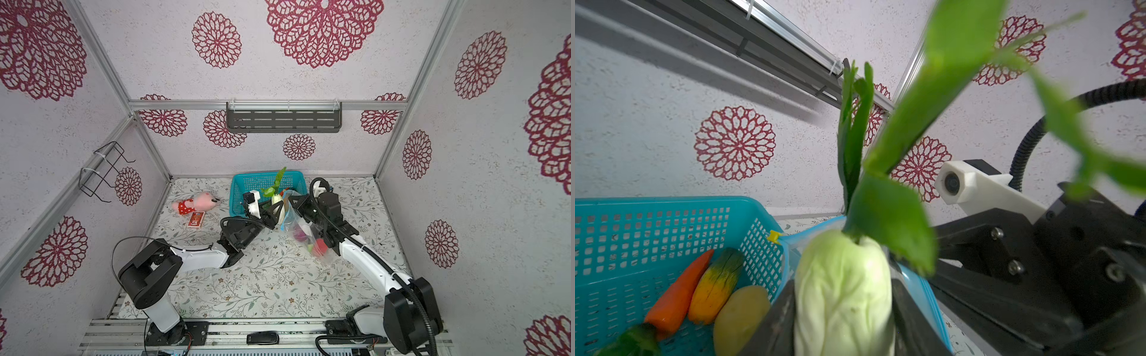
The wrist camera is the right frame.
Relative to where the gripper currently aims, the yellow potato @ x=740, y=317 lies 13.0 centimeters to the left and 18.1 centimeters down.
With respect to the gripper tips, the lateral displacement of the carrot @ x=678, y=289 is 22.0 centimeters to the left.
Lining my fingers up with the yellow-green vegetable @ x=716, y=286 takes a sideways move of 17.8 centimeters to the left.
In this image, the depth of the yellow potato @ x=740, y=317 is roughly 25.7 centimeters.
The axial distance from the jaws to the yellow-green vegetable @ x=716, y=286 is 12.8 centimeters.
